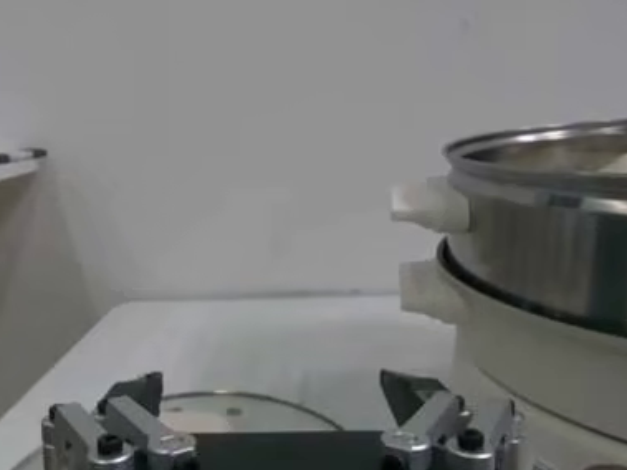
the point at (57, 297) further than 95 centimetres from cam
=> No
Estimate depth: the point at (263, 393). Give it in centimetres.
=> Approx. 49.6 centimetres
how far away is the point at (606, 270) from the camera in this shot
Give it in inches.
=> Approx. 10.1 inches
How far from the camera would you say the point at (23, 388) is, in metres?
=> Approx. 0.783 metres
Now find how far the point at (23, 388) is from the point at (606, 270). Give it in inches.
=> Approx. 31.9 inches
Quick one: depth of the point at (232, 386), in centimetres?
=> Approx. 51.1 centimetres
